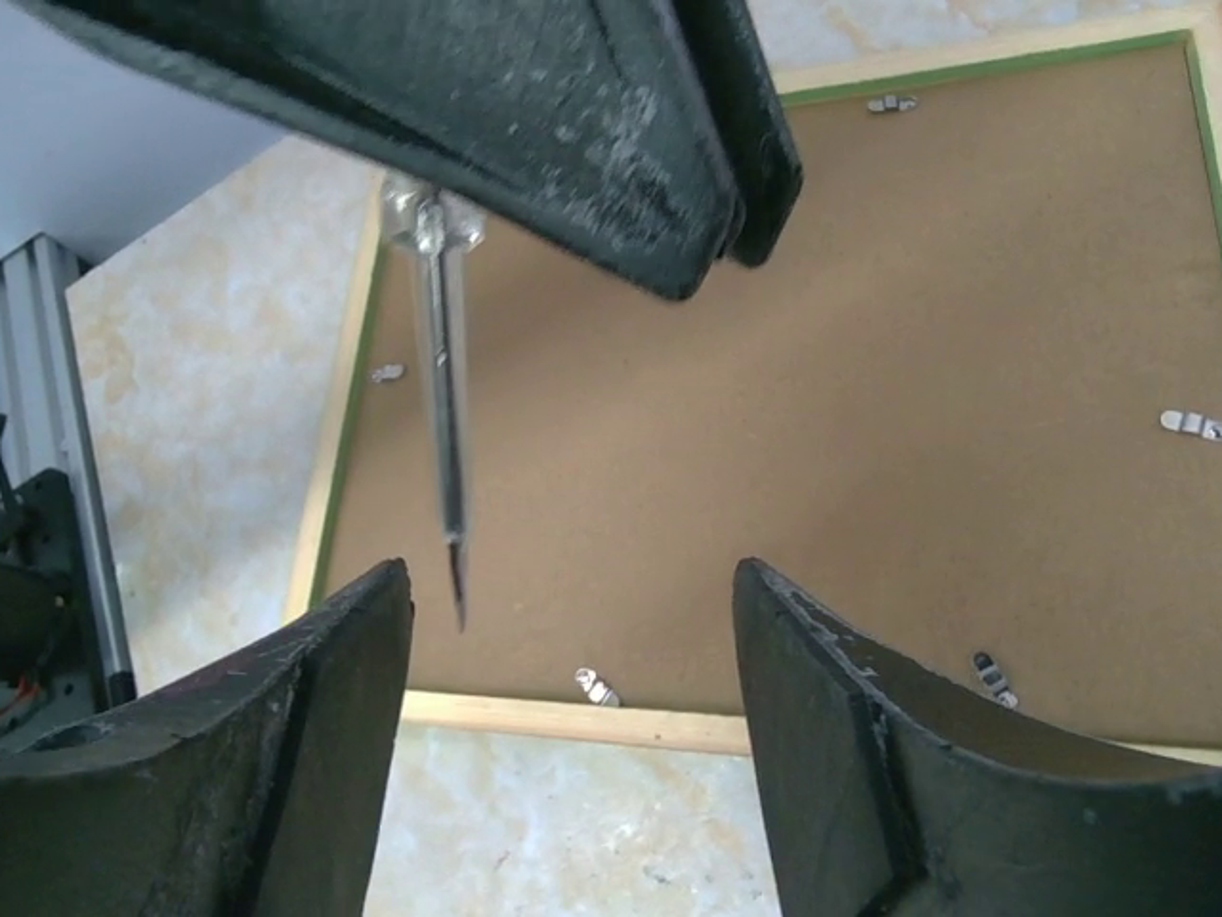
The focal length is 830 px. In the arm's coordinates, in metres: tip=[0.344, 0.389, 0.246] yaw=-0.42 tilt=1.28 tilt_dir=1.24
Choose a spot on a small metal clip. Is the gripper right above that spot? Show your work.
Small metal clip: pixel (1180, 421)
Spot straight below the gripper: (732, 709)
Offset right in the picture ≈ 0.183 m
Offset up in the picture ≈ 0.100 m
Picture right, in the arm's axes = (cos(yaw), sin(yaw)) = (cos(-0.42), sin(-0.42)) = (0.913, -0.408)
Picture up, in the arm's axes = (-sin(yaw), cos(yaw)) = (0.408, 0.913)
Move = offset right × picture right + offset up × picture up = 0.183 × (0.913, -0.408) + 0.100 × (0.408, 0.913) = (0.208, 0.017) m
New position = tip + move = (0.344, 0.389) + (0.208, 0.017) = (0.552, 0.406) m
Length of the move = √(0.208² + 0.017²) = 0.209 m
Lined up (within 0.02 m)? 0.209 ≥ 0.02, so no
